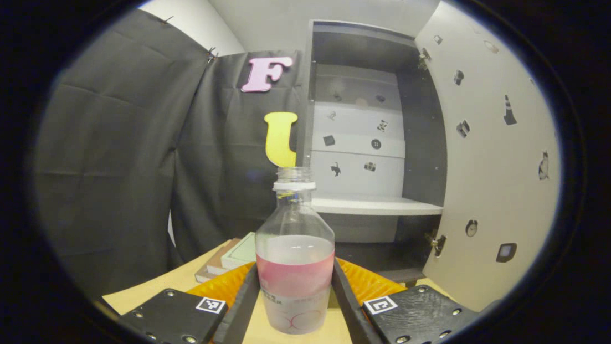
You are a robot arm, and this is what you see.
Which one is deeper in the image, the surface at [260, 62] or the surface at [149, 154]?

surface at [260, 62]

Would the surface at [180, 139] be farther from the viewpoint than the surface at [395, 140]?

yes

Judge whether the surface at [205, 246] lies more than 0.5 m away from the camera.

yes

